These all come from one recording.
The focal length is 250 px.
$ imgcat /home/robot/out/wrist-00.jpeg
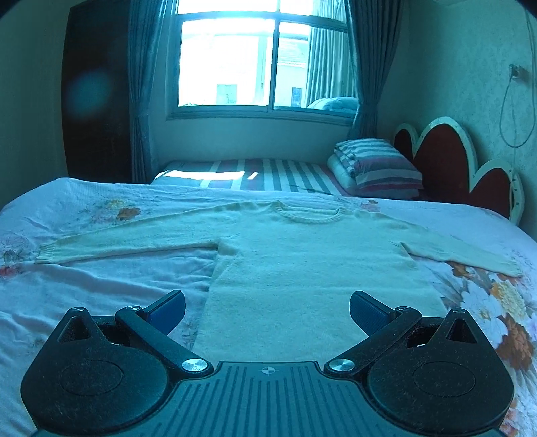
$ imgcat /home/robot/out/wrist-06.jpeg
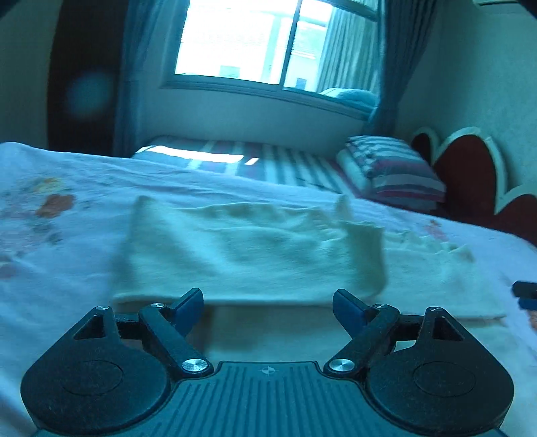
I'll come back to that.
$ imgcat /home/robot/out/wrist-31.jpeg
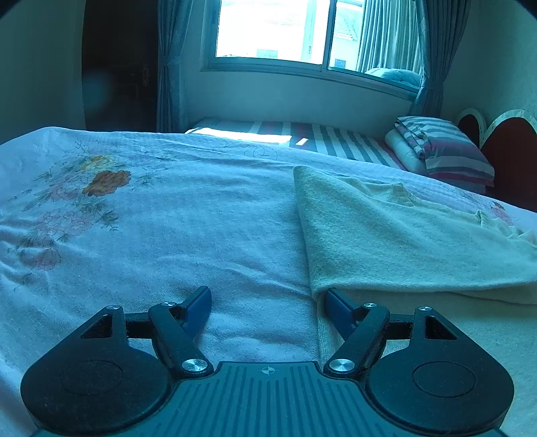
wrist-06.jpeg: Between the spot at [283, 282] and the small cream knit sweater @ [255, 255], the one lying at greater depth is the small cream knit sweater @ [255, 255].
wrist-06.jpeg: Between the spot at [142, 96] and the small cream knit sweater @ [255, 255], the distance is 1.83 meters.
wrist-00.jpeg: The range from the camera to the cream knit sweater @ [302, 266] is 0.41 meters.
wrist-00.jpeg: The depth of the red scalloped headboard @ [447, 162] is 1.34 meters.
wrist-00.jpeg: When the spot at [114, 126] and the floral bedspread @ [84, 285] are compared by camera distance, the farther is the spot at [114, 126].
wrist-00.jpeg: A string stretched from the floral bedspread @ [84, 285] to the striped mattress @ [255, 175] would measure 1.51 meters.
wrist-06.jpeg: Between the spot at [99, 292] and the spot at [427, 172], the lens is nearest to the spot at [99, 292].
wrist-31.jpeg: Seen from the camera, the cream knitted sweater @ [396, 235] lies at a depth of 0.19 meters.
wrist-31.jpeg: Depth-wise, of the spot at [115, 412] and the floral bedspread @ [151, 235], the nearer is the spot at [115, 412].
